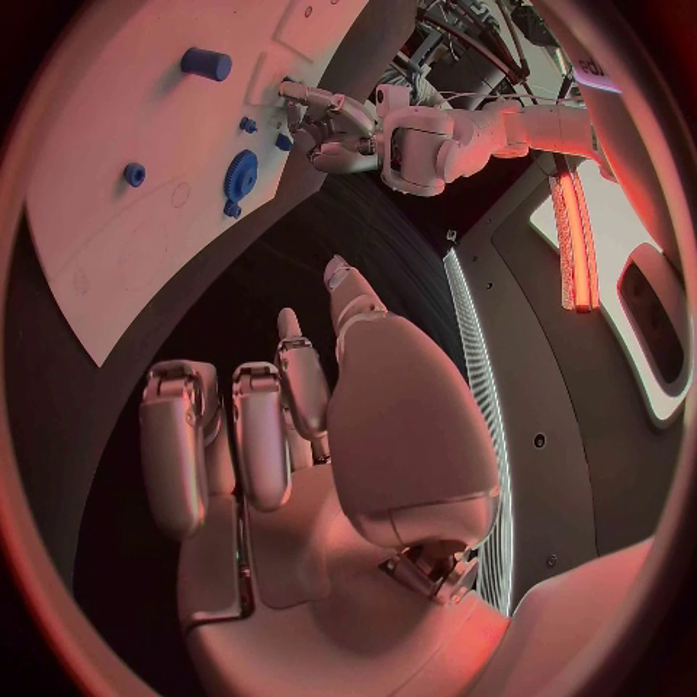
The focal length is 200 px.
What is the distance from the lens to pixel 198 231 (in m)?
0.196

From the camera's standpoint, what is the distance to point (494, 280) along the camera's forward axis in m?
1.571

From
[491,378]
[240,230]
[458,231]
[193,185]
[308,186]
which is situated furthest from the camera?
[458,231]

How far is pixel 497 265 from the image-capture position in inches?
63.44

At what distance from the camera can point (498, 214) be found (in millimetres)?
1855

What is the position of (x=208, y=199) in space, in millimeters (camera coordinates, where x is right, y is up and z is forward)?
(-165, 147, 181)

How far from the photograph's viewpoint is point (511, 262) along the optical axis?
146.5 cm

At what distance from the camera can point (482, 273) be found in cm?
173.5

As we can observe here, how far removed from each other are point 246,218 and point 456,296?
2150mm

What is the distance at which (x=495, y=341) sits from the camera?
4.375 ft

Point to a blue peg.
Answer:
(208, 61)

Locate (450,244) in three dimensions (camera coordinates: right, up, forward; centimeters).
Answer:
(146.6, 112.8, 228.3)

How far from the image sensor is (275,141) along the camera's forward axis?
0.232 meters

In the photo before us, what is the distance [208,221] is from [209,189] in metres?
0.042

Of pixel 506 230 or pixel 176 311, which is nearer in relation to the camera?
pixel 176 311

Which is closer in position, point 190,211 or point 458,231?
point 190,211

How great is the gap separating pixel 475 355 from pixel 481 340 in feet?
0.412

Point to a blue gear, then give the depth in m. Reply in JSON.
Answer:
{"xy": [243, 174], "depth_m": 0.196}

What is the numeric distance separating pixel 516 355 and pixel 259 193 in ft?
5.622
